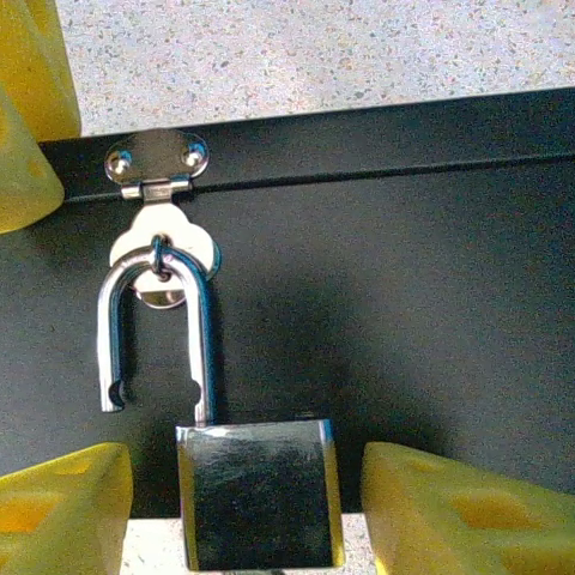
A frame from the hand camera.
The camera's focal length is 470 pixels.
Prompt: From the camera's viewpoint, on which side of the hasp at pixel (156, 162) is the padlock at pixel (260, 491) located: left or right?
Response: Right

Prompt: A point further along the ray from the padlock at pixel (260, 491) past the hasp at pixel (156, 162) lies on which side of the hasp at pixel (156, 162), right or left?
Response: Left

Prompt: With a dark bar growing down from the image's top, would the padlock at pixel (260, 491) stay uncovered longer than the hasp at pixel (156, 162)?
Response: Yes

